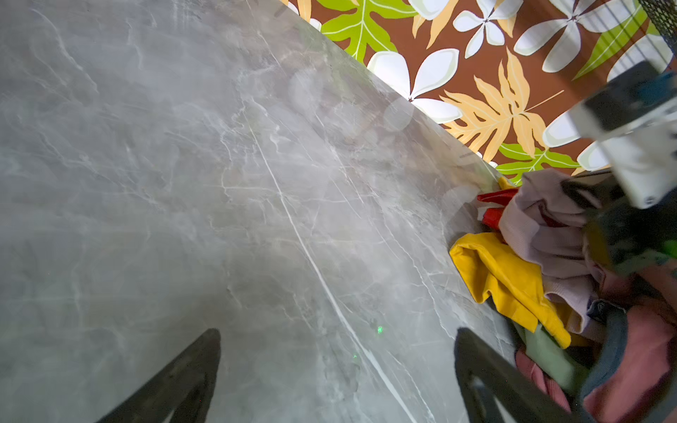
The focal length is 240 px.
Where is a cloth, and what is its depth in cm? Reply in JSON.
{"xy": [497, 275], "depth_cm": 28.4}
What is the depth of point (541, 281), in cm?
29.2
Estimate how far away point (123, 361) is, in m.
0.125
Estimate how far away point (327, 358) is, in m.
0.176
